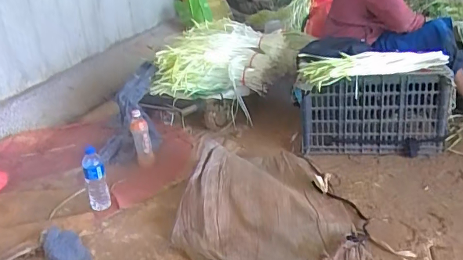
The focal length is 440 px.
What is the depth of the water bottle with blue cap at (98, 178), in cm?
136.9
